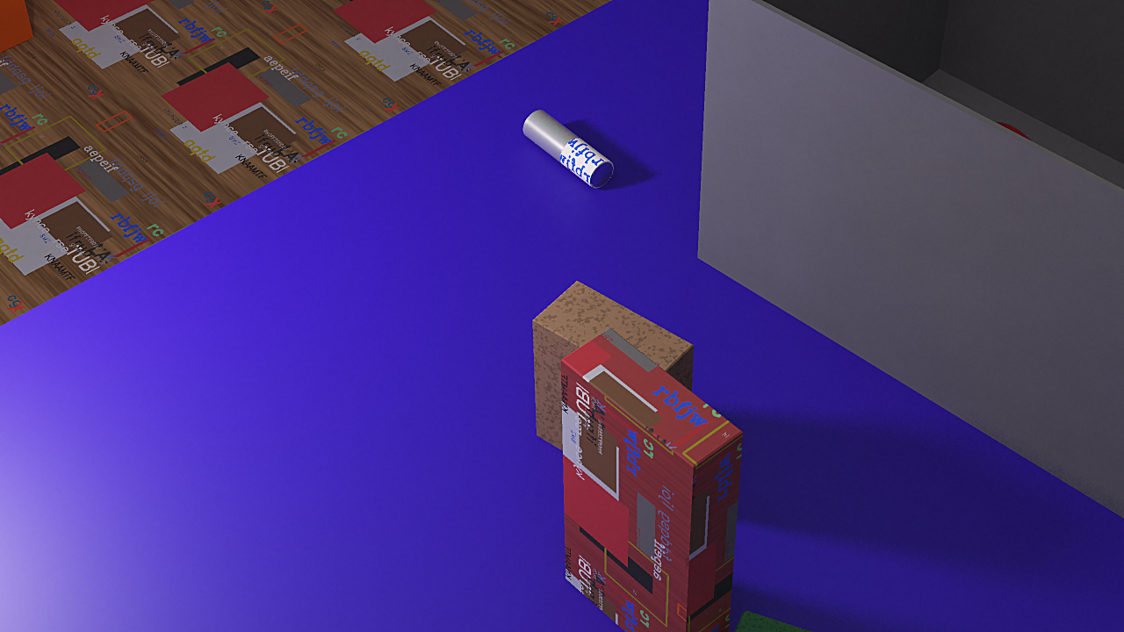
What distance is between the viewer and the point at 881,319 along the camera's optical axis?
124.3cm

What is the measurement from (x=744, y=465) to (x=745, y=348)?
94 mm

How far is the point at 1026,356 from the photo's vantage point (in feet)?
3.839

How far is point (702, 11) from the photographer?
1520 mm

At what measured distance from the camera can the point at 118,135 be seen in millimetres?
2548

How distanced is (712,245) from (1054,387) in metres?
0.251

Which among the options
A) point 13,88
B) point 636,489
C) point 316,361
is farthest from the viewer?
point 13,88

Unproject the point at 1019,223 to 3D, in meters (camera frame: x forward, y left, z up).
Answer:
(1.116, -0.244, 0.049)

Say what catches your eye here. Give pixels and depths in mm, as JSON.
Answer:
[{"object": "box", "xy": [646, 491], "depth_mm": 1035}]

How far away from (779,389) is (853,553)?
0.129 m

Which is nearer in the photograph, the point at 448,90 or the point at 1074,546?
the point at 1074,546

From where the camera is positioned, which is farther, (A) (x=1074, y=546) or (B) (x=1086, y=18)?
(B) (x=1086, y=18)

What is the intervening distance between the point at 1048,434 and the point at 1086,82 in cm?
29.5

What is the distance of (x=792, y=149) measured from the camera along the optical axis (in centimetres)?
121.5

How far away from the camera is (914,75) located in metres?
1.441

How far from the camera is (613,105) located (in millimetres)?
1448

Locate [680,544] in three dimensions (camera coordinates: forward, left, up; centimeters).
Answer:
(103.5, -5.9, -11.3)

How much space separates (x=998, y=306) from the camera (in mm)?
1164
